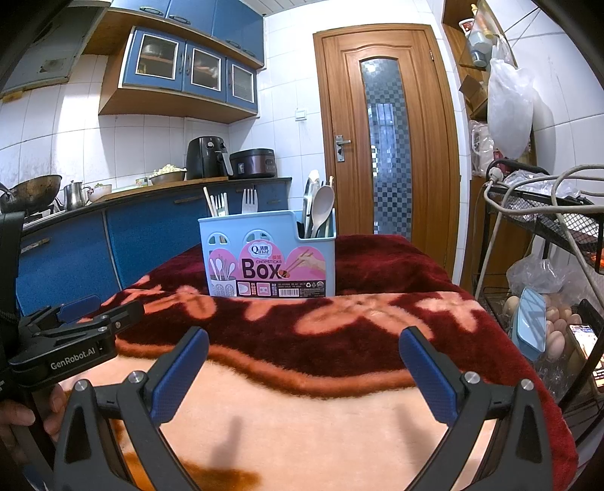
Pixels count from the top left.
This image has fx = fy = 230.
Of the surface at (296, 331) and the surface at (234, 105), the more remote from the camera is the surface at (234, 105).
Of the surface at (423, 112) and the surface at (324, 284), the more remote from the camera is the surface at (423, 112).
Of the surface at (357, 225) and the surface at (426, 319), the more remote from the camera is the surface at (357, 225).
From the lens, the surface at (290, 121) is about 1.40 m away.
From the surface at (296, 331) to the surface at (324, 284) it is 0.09 m.
The direct distance between the surface at (357, 225) and the surface at (423, 112) works out to 0.87 m.
